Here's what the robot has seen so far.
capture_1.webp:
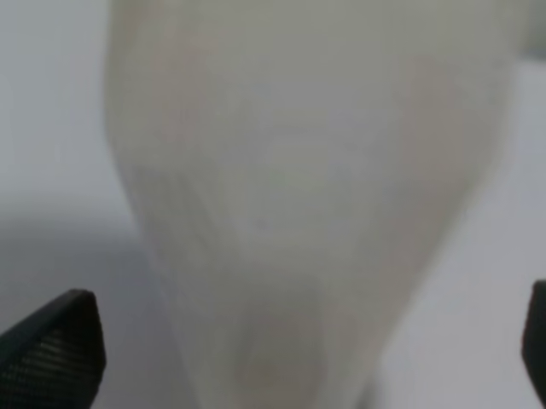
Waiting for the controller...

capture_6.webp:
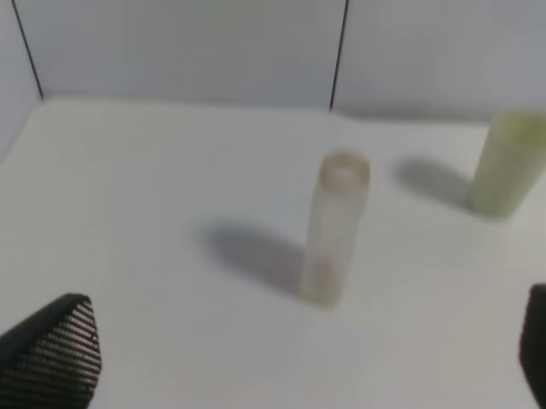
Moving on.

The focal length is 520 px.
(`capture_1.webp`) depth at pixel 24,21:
0.24m.
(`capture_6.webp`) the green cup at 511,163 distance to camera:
0.55m.
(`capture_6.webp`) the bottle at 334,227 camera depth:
0.41m.
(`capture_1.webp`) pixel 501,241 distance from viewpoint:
0.19m.
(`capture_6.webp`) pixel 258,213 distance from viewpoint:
0.58m.
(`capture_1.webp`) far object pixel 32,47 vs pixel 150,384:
Pixel 32,47.
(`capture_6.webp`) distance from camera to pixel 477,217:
0.60m.
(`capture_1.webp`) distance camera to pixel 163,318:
0.16m.
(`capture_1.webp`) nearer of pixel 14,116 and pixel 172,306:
Pixel 172,306.
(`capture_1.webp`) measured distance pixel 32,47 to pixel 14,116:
0.04m.
